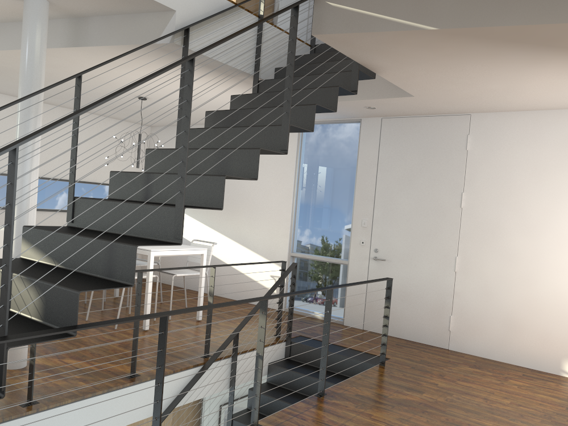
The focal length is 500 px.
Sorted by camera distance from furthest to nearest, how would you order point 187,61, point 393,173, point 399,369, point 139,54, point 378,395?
1. point 393,173
2. point 399,369
3. point 139,54
4. point 378,395
5. point 187,61

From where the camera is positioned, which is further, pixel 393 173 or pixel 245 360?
pixel 393 173

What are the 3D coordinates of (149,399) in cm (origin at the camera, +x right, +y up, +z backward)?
(-90, -124, -333)

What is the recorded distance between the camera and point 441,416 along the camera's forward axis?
306 cm

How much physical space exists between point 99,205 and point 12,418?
120cm

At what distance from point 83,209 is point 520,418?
2.91 meters

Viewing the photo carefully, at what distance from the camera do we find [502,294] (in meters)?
4.43

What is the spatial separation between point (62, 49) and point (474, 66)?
2.86 meters

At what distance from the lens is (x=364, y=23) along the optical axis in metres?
2.82

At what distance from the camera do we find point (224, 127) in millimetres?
3117

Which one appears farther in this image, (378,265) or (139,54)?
(378,265)

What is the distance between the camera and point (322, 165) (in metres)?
5.66

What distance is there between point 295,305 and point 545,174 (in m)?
2.94

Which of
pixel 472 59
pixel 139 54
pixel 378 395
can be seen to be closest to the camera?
pixel 472 59

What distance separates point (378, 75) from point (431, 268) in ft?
6.09

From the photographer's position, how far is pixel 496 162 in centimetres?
451

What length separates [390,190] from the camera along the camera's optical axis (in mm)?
5091

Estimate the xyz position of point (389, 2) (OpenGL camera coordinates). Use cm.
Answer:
(57, 114, -277)

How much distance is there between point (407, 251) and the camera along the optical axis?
495 cm

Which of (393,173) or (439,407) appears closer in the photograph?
(439,407)

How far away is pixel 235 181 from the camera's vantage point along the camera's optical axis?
6318 millimetres

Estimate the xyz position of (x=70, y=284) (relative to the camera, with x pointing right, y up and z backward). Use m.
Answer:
(-0.83, -0.28, -1.96)

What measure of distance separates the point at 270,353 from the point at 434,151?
2.44 meters
